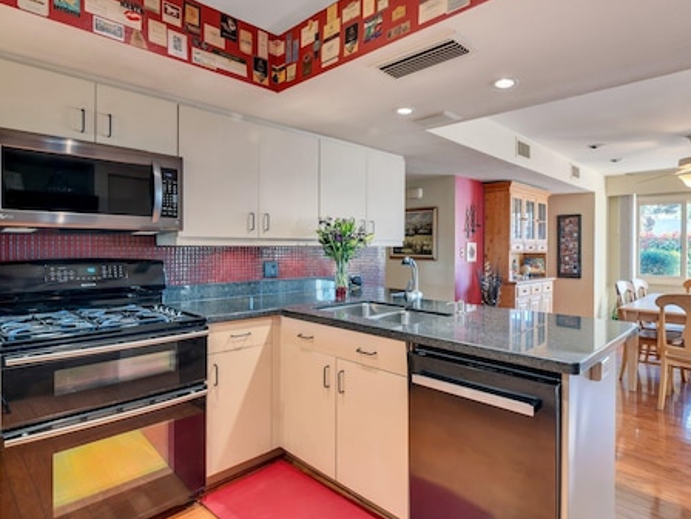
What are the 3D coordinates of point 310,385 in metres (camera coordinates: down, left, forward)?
(0.71, 0.18, 2.44)

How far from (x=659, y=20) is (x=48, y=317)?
2.89 m

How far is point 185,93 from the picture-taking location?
249 cm

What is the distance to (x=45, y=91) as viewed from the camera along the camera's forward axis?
2135 mm

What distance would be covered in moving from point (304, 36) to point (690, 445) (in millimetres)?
3571

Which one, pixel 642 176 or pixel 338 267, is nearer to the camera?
pixel 338 267

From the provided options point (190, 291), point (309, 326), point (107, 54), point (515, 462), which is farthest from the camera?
point (190, 291)

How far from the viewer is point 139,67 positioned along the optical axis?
2141 millimetres

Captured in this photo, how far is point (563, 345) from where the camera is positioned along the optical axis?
62.5 inches

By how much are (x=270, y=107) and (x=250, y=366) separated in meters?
1.55

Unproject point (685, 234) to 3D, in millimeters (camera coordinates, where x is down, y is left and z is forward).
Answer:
(-375, -5044, 6001)

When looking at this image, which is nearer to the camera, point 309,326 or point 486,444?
point 486,444

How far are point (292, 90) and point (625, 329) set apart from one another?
6.73ft

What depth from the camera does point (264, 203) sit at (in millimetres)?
2926

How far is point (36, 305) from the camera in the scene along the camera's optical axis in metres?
2.30

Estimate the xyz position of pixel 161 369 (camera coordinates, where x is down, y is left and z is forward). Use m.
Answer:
(0.53, 0.87, 2.14)

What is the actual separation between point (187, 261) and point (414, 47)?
1.93 meters

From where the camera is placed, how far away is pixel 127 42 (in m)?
1.92

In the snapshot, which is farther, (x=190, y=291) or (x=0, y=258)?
(x=190, y=291)

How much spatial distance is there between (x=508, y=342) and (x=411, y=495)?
0.84 metres

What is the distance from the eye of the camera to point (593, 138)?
4268mm

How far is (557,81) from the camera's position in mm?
2089

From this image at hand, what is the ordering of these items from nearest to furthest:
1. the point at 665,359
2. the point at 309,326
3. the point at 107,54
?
the point at 107,54 → the point at 309,326 → the point at 665,359
